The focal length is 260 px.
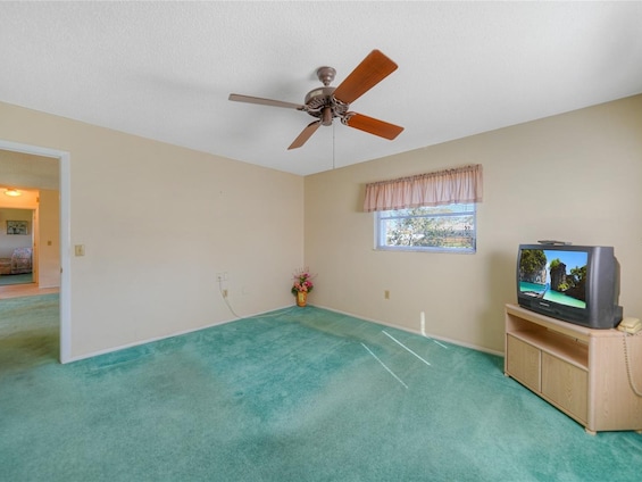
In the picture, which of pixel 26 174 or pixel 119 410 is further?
pixel 26 174

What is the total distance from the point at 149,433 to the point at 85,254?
6.68ft

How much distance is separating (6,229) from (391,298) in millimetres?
11806

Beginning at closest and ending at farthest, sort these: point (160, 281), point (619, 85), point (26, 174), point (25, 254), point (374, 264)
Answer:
point (619, 85) → point (160, 281) → point (374, 264) → point (26, 174) → point (25, 254)

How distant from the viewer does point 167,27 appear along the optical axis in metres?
1.45

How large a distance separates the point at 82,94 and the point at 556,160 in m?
4.26

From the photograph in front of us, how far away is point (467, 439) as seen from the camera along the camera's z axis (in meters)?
1.60

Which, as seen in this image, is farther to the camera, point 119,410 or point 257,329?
point 257,329

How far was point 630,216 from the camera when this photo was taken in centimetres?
214

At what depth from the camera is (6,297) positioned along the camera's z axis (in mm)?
4931

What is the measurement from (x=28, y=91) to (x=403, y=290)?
427 cm

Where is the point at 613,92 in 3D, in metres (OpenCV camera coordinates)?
(2.35, -1.19, 2.09)

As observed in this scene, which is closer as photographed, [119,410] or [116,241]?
[119,410]

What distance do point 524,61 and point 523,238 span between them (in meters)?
1.62

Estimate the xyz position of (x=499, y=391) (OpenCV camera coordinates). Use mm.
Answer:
(1445, 1222, 2097)

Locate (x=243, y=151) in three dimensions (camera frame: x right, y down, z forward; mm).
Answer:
(-1075, -1236, 3529)

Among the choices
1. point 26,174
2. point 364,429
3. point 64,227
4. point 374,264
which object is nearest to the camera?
point 364,429

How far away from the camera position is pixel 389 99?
2.18 metres

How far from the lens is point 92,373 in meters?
2.32

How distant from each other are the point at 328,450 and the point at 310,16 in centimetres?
244

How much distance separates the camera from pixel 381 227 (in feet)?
12.8

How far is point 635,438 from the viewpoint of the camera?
1643mm

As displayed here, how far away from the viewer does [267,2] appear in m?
1.29
